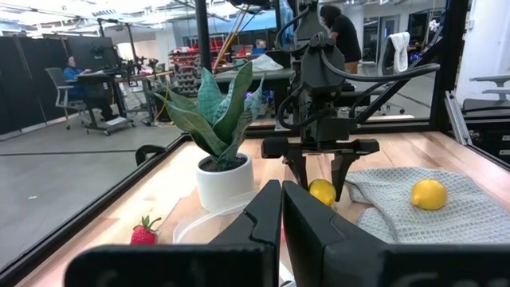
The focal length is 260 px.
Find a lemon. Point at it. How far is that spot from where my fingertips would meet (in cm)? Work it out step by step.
Where the fingertips would meet: at (281, 191), depth ≈ 11.0 cm
Lemon: at (322, 192), depth ≈ 36.5 cm
Ahead = object depth - fingertip depth = 36.5 - 11.0 = 25.5 cm
Right of the fingertips ≈ 8.2 cm
Down from the fingertips ≈ 4.6 cm
Distance = √(ahead² + right² + down²) = √(25.5² + 8.2² + 4.6²) = 27.2 cm
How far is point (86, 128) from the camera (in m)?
3.957
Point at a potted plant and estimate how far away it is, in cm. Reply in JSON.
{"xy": [223, 172], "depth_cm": 39.2}
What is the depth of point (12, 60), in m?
3.510
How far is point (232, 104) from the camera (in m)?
0.371
